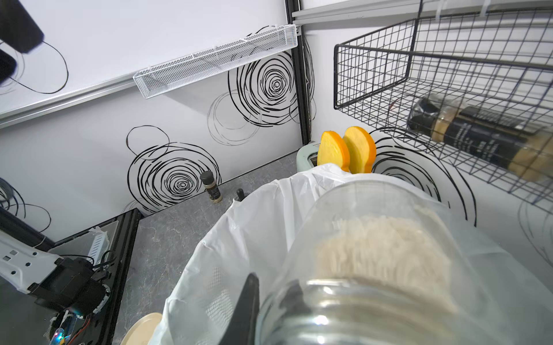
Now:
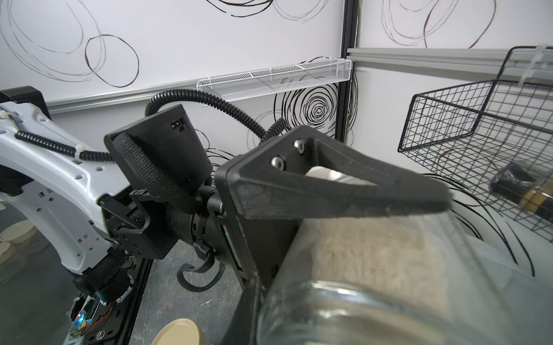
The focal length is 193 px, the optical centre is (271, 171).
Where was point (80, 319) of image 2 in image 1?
[58, 337]
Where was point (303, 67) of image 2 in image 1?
[247, 39]
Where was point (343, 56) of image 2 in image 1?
[290, 22]
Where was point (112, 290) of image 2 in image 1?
[86, 303]
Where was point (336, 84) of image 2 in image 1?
[288, 53]
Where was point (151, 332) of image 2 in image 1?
hidden
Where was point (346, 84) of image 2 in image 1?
[298, 51]
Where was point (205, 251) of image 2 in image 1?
moved
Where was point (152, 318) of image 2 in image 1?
[132, 320]
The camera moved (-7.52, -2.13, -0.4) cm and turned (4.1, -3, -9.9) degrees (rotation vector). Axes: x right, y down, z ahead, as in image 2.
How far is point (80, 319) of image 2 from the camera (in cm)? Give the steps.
Same point in image 1: (58, 337)
Lens distortion: small, but non-square pixels can throw off triangulation
Depth ≈ 43.5 cm
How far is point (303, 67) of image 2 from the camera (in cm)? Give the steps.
Same point in image 1: (247, 39)
Lens distortion: small, but non-square pixels can throw off triangulation
Depth ≈ 60.3 cm
